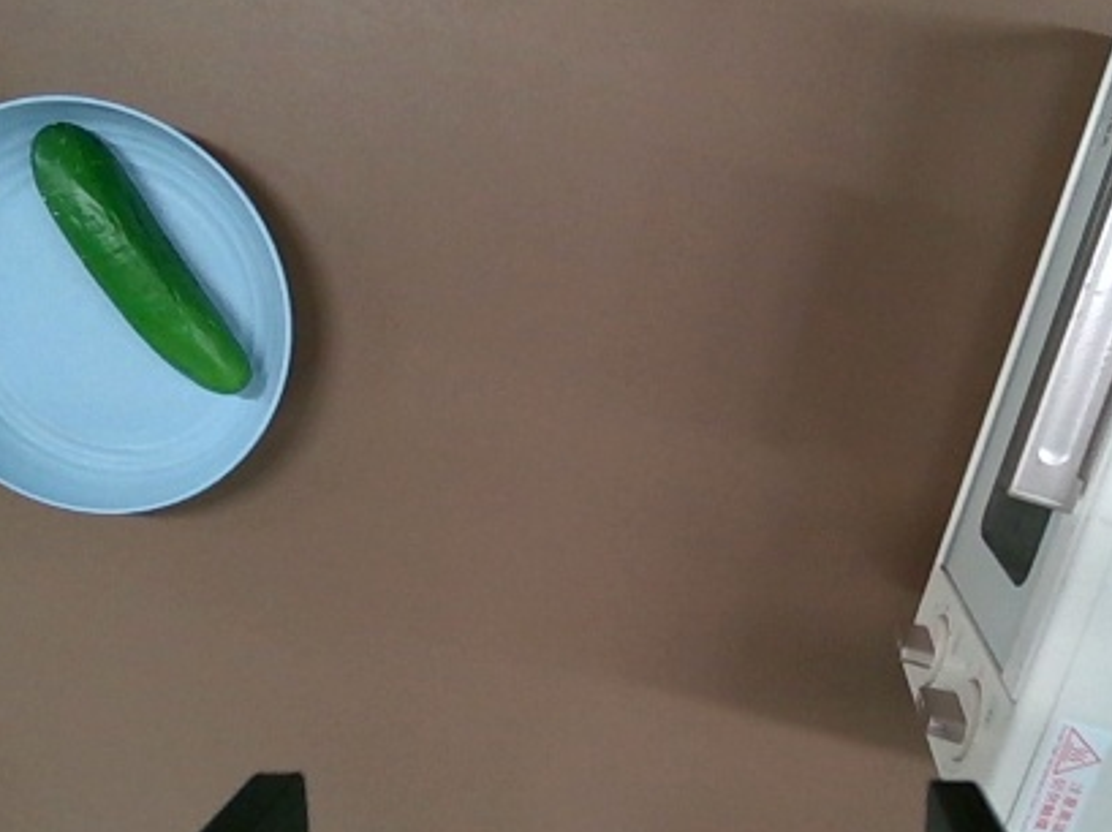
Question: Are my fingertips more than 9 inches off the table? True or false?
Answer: True.

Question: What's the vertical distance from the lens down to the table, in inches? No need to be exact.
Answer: Around 23 inches.

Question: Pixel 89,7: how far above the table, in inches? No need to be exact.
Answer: Around 0 inches.

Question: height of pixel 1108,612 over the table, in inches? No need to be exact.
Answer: Around 8 inches.

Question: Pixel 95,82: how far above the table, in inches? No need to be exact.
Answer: Around 0 inches.

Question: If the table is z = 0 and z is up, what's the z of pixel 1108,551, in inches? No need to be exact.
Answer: Around 8 inches.

